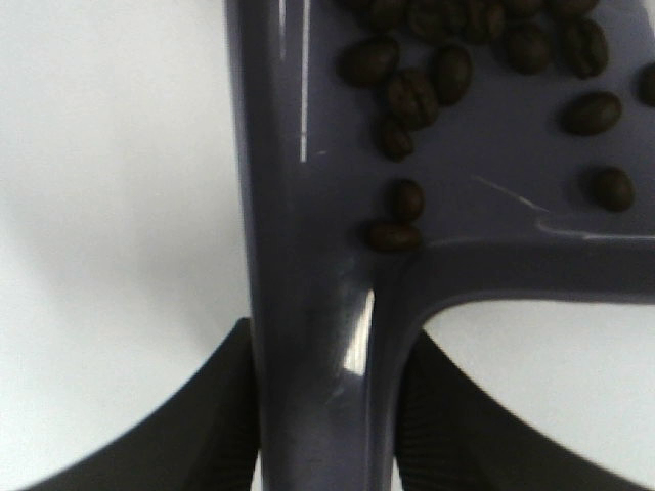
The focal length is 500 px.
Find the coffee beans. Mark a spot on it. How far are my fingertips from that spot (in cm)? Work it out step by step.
Where the fingertips would meet: at (325, 355), depth ≈ 12.1 cm
Coffee beans: at (450, 67), depth ≈ 10.6 cm
Forward = object depth - fingertip depth = 10.6 - 12.1 = -1.5 cm
Right of the fingertips ≈ 2.6 cm
Down from the fingertips ≈ -6.4 cm
Distance = sqrt(forward^2 + right^2 + down^2) = sqrt((-1.5)^2 + 2.6^2 + (-6.4)^2) = 7.1 cm
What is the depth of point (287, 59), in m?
0.109
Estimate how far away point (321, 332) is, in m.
0.134
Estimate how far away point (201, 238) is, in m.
0.120
